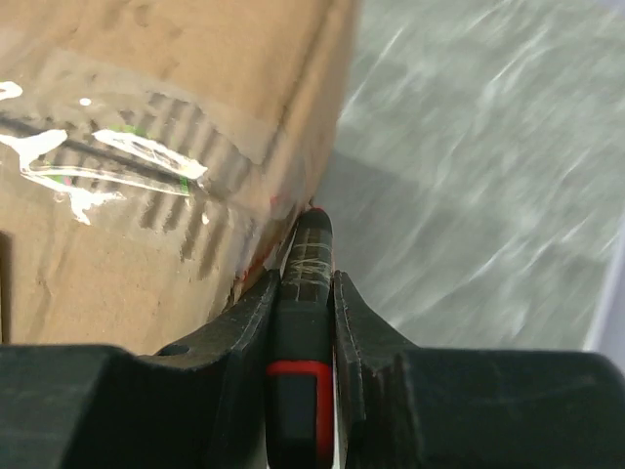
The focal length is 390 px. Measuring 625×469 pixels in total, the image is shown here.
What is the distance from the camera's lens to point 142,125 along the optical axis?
0.138 meters

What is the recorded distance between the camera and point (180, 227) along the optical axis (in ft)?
0.438

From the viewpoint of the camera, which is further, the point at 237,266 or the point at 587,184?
the point at 587,184

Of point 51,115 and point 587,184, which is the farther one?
point 587,184

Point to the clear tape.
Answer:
[147, 156]

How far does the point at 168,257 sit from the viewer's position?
0.133 meters

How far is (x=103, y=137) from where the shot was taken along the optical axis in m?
0.137

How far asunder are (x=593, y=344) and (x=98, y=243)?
36.9 centimetres

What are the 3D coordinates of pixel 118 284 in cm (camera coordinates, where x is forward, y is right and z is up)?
(13.3, -7.0, -1.8)

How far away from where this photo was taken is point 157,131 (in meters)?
0.138

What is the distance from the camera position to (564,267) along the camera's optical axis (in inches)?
12.62

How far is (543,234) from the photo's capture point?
322 mm

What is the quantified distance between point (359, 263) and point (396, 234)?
0.038 meters

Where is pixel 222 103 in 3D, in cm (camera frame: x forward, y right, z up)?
(14.3, -3.6, 4.8)

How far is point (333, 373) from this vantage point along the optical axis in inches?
4.09

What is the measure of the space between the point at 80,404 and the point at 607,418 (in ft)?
0.143

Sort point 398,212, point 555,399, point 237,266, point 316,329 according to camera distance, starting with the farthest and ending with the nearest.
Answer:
1. point 398,212
2. point 237,266
3. point 316,329
4. point 555,399

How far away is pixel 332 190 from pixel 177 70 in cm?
18.2
